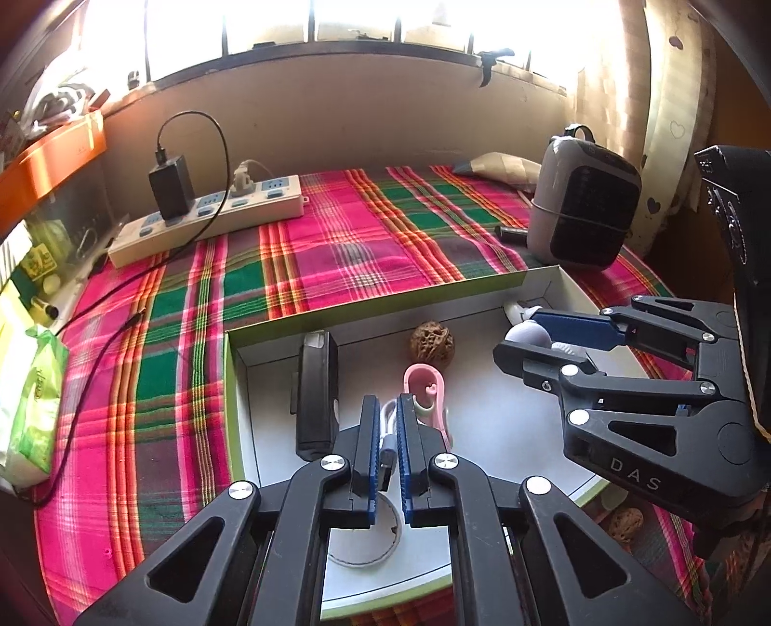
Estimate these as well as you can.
the walnut at (432, 344) width	2.6 cm
depth to the pink clip	15.5 cm
the walnut at (432, 344) to the pink clip at (424, 381) dist	2.1 cm
